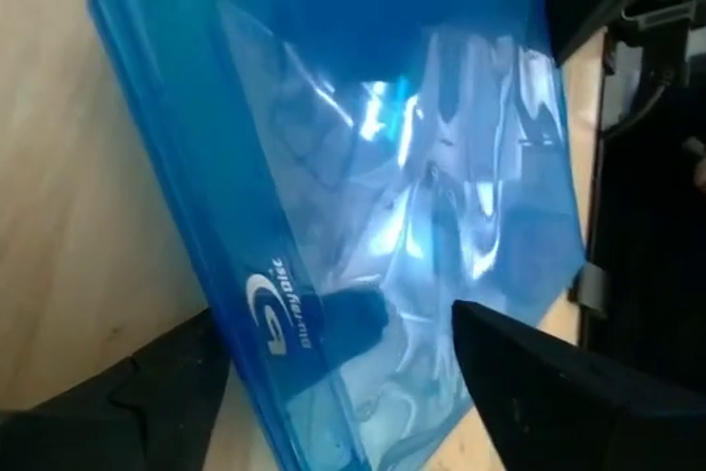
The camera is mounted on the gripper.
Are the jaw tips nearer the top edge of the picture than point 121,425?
Yes.
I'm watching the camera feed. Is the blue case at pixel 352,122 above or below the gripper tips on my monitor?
The blue case at pixel 352,122 appears above the gripper tips in the image.
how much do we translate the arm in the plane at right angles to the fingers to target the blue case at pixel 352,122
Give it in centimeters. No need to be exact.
You point straight at the blue case at pixel 352,122 after moving 1cm right and 5cm up.
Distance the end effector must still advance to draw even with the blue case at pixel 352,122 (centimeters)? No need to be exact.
Along the tool axis, the blue case at pixel 352,122 sits beyond the tool tip by 3cm.
